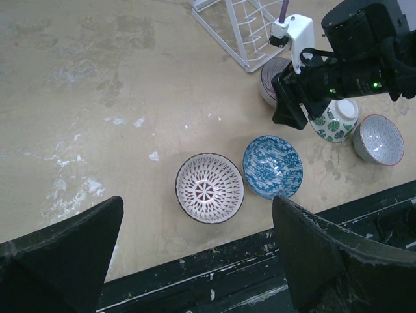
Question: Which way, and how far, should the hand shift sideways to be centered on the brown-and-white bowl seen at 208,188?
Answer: right by 0.2 inches

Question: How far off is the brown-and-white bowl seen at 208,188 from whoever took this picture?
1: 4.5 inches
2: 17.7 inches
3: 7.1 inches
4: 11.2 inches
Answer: 2

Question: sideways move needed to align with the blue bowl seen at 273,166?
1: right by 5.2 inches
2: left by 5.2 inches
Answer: 1

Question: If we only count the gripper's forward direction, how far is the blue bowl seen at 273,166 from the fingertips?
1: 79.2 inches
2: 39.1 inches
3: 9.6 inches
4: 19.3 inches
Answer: 3

